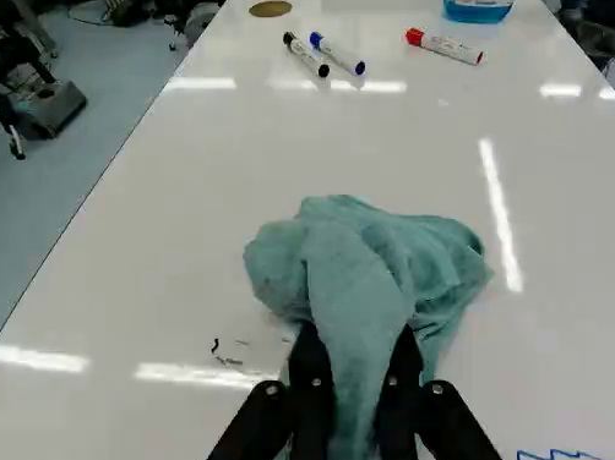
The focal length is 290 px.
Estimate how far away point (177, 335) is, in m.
0.206
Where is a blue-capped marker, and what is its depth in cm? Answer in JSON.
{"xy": [349, 63], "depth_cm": 39.6}
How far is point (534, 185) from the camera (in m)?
0.285
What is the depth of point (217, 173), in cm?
29.6
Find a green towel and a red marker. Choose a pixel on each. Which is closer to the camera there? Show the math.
Green towel: pixel (360, 270), depth ≈ 14.9 cm
Red marker: pixel (445, 45), depth ≈ 41.6 cm
Compare the depths: 14.9 < 41.6
Closer: green towel
